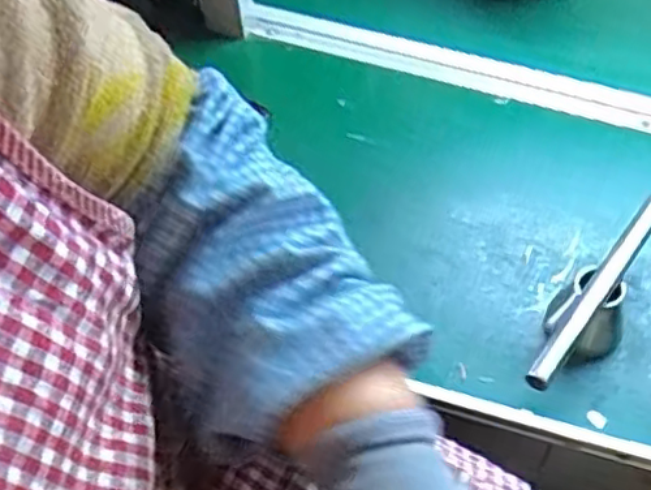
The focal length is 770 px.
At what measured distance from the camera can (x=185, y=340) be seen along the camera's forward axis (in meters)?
0.338

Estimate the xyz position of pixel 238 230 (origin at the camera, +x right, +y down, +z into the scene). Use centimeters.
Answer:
(-3.6, -0.5, 34.3)

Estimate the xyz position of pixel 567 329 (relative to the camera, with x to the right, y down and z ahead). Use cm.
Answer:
(16.9, 5.8, 51.6)

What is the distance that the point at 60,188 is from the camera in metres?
0.290

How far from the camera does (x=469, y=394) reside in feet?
1.813

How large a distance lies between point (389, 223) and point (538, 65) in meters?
0.248

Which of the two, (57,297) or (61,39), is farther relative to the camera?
(61,39)

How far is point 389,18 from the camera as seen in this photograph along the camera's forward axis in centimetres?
93.6

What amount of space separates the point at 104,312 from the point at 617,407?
1.290 ft

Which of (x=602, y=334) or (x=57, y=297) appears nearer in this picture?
(x=57, y=297)

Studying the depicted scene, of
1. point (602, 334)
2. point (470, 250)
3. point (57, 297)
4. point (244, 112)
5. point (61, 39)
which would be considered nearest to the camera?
point (57, 297)

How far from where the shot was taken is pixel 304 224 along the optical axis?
1.181 feet

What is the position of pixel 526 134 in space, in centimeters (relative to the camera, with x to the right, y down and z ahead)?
(19.2, -10.4, 72.7)

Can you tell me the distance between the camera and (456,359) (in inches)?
22.75

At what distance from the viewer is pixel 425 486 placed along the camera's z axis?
0.293 m

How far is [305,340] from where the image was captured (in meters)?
0.308

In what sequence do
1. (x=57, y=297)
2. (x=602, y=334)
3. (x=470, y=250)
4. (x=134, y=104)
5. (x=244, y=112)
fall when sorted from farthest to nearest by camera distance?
1. (x=470, y=250)
2. (x=602, y=334)
3. (x=244, y=112)
4. (x=134, y=104)
5. (x=57, y=297)

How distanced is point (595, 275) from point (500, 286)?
0.089 m

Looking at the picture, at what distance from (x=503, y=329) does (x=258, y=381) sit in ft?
1.087

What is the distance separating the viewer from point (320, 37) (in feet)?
2.588

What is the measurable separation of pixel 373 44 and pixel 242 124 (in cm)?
43.7

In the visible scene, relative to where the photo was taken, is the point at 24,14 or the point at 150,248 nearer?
the point at 24,14

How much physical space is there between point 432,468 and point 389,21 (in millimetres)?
729
